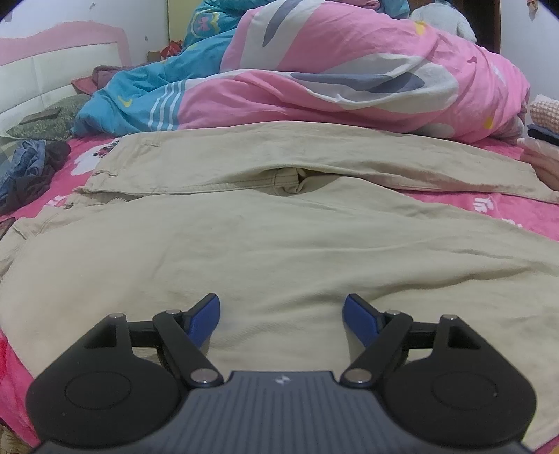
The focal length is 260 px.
### Is distance camera to the pink flower-print bedsheet at (489, 204) smaller than 5 inches?
A) Yes B) No
B

### Is distance camera to the spot at pixel (310, 160) smaller than 20 inches?
A) Yes B) No
A

### Is distance camera to the spot at pixel (138, 433) smaller than 1 inch?
A) No B) Yes
A

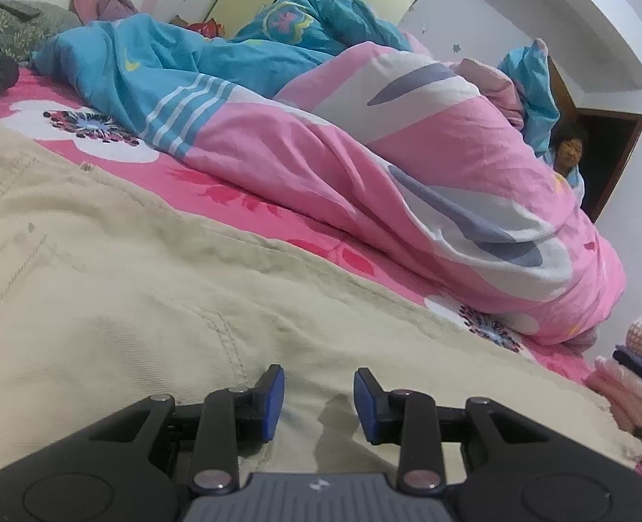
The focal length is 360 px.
### Is distance camera to the spot at pixel (123, 250) smaller than 10 inches?
A) Yes B) No
A

### Is distance camera to the rumpled quilt at (410, 167) smaller than 33 inches?
A) Yes B) No
A

### Is distance camera to the spot at pixel (90, 338) smaller than 5.9 inches?
A) No B) Yes
B

